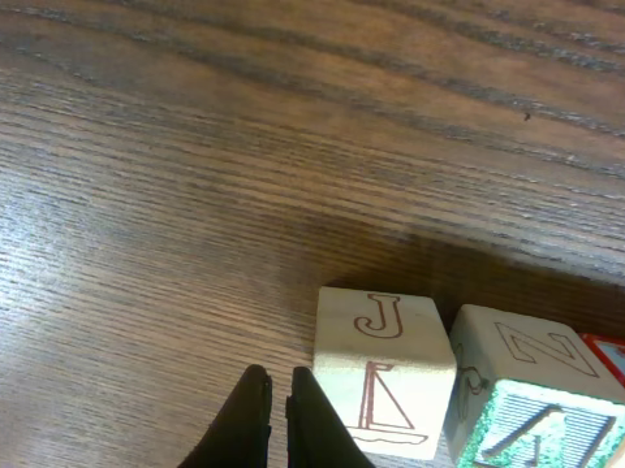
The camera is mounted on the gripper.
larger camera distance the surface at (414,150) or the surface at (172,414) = The surface at (172,414)
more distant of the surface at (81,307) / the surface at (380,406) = The surface at (81,307)
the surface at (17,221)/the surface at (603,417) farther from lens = The surface at (17,221)
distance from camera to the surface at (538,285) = 11.5 cm
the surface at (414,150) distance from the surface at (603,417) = 6.9 cm
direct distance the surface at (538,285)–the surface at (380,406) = 5.4 cm
